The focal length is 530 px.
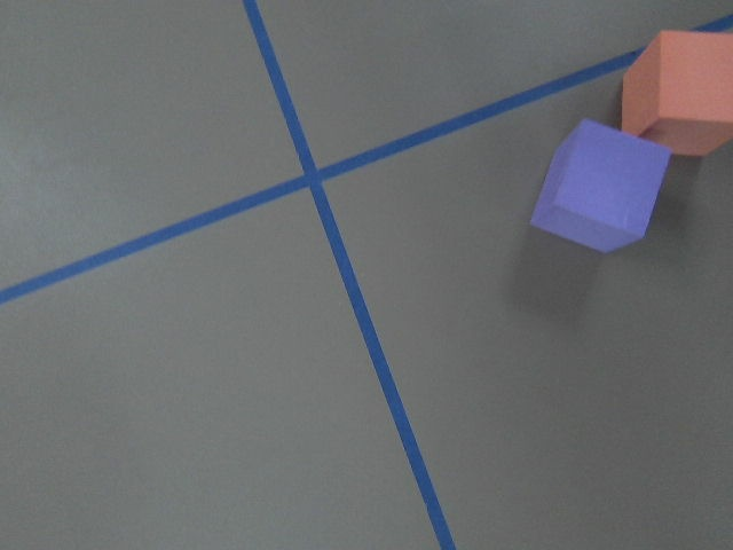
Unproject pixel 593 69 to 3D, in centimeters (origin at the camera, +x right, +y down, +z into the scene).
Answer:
(17.3, -15.9, 40.5)

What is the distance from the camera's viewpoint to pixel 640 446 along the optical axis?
1.245ft

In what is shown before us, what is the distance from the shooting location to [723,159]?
0.40m

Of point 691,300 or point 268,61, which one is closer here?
point 691,300

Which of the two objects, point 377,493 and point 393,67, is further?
point 393,67

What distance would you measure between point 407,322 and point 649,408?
0.18 meters

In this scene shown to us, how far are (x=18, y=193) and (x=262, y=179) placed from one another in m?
0.19

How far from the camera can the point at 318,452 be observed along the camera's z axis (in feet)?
1.27

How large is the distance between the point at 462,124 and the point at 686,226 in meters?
0.18

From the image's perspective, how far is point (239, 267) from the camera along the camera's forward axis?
15.82 inches

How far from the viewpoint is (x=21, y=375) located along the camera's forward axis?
1.318 feet

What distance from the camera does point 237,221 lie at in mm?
405

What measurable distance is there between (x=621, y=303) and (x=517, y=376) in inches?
3.68

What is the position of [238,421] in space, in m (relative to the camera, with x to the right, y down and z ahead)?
(-0.094, 0.106, 0.393)

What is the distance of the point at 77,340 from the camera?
1.319 ft

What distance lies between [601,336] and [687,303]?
0.220 feet

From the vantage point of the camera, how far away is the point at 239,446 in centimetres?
39.1

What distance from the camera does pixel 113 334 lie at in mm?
401

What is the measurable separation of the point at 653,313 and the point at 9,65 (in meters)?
0.53

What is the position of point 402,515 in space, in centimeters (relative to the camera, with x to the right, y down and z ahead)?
(2.6, 17.1, 38.1)
